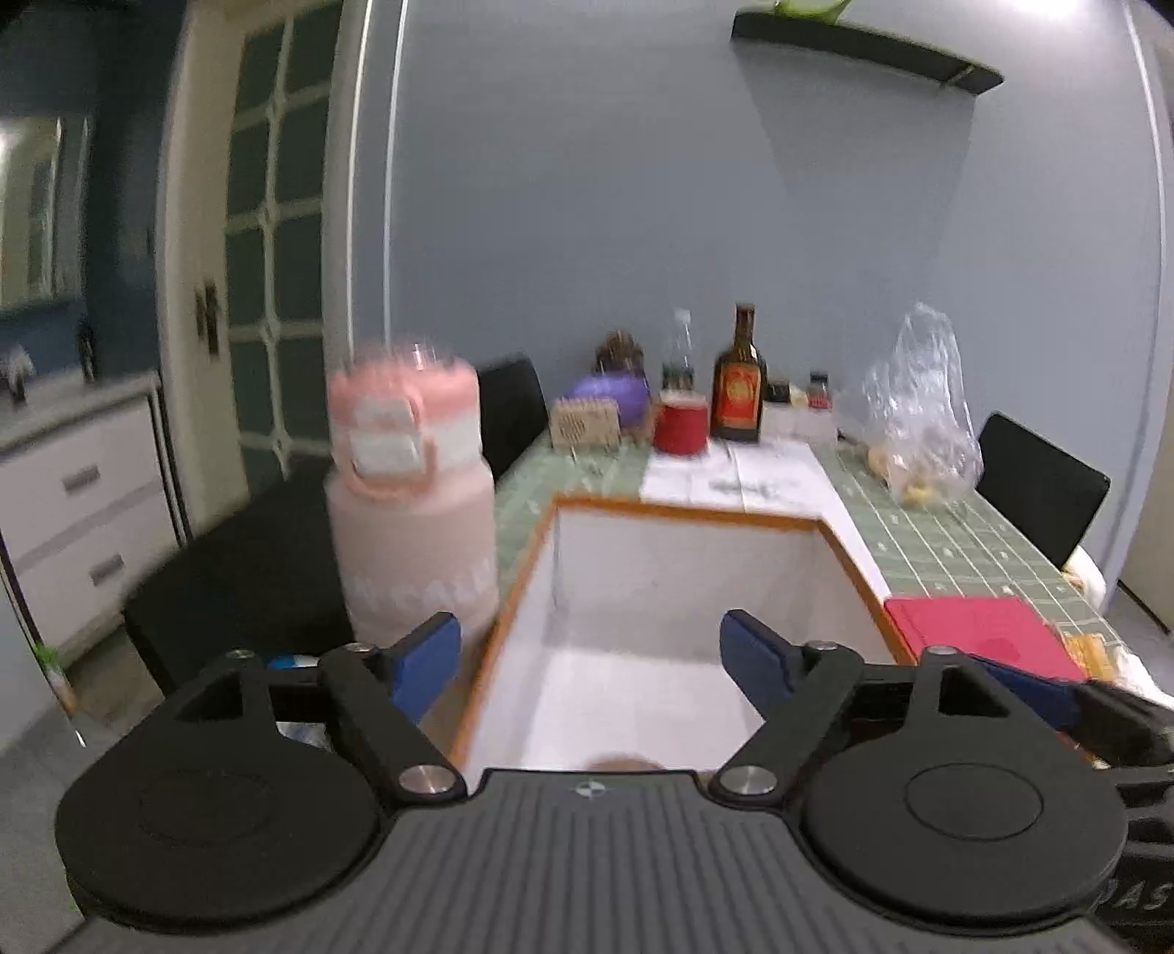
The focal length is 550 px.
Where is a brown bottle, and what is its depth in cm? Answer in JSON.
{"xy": [737, 382], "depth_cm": 92.1}
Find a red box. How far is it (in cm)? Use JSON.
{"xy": [980, 630], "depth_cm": 24.8}
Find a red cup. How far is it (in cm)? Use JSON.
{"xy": [678, 430], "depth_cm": 85.3}
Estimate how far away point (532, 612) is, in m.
0.33
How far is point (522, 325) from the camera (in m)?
1.12
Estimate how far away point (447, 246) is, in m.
1.08
